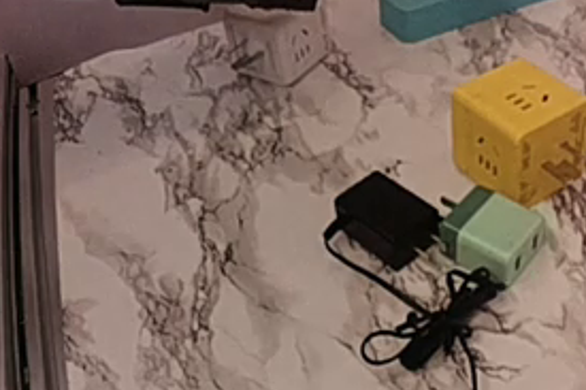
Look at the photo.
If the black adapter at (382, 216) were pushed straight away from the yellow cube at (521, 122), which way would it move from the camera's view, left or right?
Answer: Left
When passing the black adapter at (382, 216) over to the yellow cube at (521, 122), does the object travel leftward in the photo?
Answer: No
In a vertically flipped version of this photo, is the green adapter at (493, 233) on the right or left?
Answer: Right
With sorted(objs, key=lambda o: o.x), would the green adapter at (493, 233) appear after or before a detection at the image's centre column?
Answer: After
